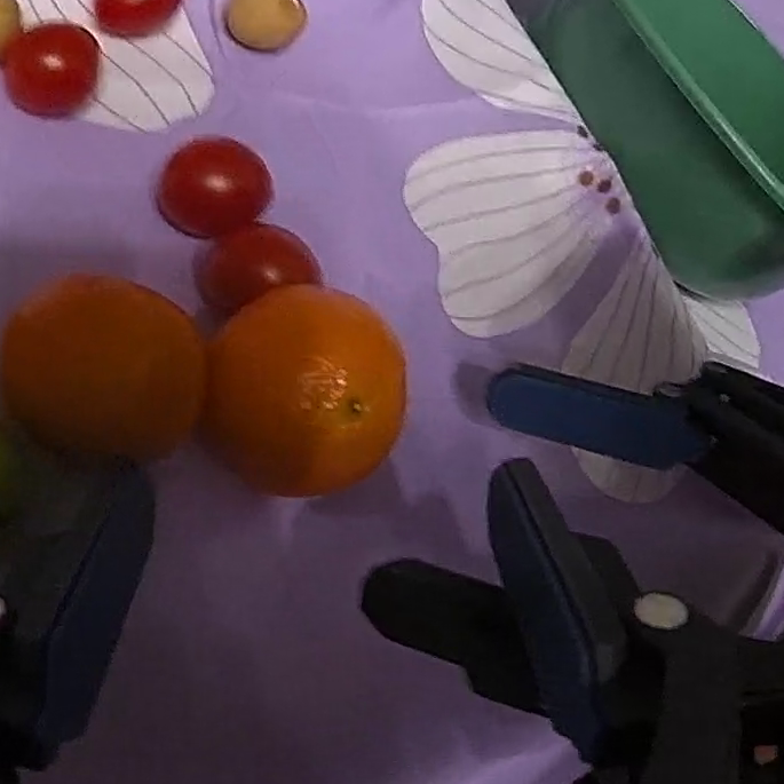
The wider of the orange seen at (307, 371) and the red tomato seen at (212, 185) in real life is the orange.
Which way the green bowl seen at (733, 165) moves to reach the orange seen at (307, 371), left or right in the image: left.
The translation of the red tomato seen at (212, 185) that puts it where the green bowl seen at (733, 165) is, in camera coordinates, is 6.7 in to the right, 0.7 in up and 1.6 in forward.
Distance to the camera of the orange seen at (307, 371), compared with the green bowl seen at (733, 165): closer.
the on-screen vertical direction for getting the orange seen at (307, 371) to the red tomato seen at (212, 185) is up
